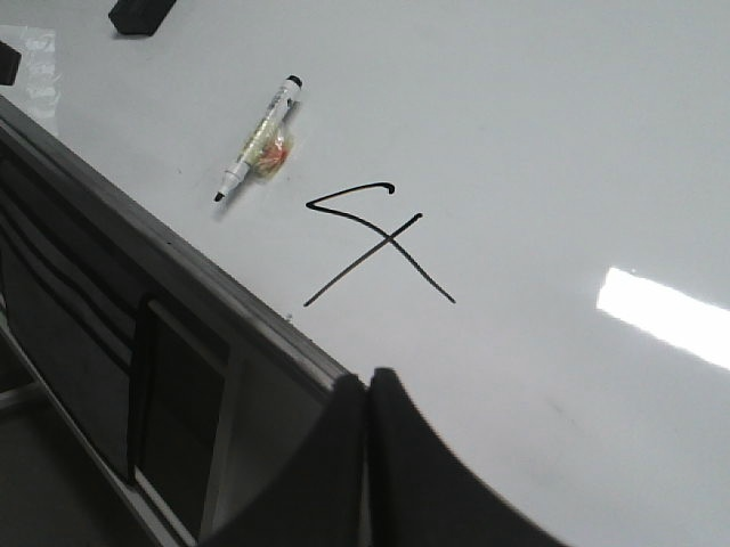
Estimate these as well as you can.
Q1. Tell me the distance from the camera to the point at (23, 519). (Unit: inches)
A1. 43.9in

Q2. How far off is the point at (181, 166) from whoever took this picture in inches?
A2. 19.7in

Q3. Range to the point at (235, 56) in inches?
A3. 21.9in

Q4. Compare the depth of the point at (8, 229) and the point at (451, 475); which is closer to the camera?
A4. the point at (451, 475)

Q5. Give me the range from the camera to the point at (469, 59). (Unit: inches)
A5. 18.2in

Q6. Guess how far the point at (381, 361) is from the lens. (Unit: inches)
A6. 14.1in

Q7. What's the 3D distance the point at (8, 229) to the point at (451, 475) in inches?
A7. 35.1in

